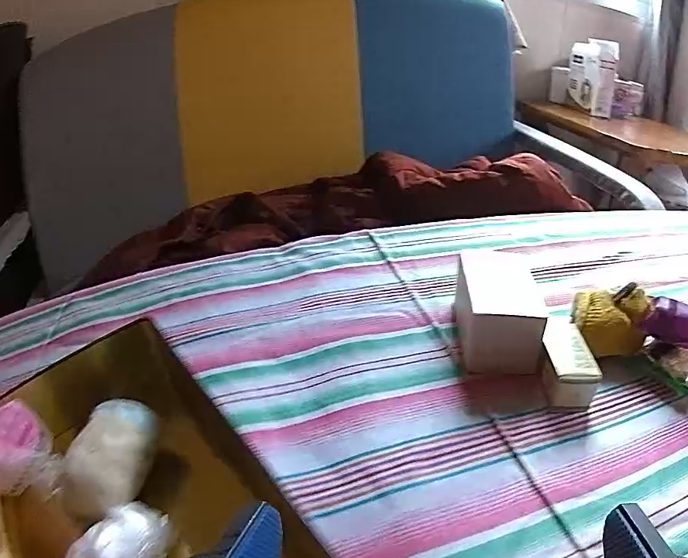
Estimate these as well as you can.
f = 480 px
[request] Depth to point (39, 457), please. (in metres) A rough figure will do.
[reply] 0.23m
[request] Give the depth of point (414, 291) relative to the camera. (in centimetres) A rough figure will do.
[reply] 42cm
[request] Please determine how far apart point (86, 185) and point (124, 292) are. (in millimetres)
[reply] 597mm
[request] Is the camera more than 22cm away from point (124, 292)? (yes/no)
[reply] yes
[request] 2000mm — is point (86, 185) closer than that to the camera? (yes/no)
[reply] yes
